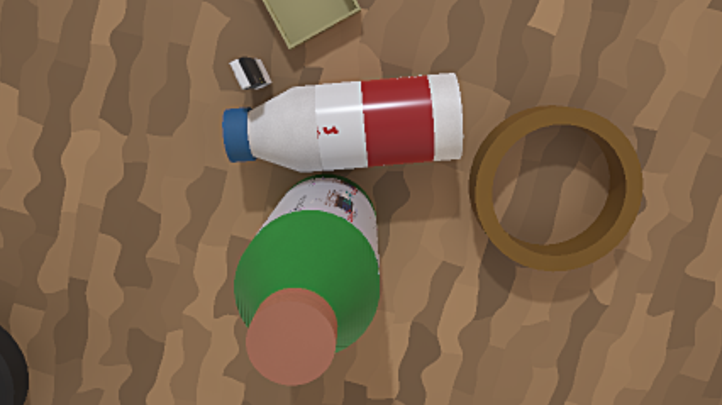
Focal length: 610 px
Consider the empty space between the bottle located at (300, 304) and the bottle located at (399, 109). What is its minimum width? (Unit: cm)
0.5
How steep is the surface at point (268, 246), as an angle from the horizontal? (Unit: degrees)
63
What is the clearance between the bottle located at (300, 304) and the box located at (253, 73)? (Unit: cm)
5.9
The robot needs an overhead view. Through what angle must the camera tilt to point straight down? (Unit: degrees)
11
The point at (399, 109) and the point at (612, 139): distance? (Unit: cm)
12.4
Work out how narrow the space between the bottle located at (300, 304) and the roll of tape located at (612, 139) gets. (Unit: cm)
5.8
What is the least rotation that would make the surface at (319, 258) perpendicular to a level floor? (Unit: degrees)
27
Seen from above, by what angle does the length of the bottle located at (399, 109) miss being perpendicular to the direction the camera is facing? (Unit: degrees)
5
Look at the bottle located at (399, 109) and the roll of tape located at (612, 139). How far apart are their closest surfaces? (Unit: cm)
1.3
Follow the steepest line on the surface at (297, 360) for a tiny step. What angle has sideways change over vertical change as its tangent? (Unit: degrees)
90
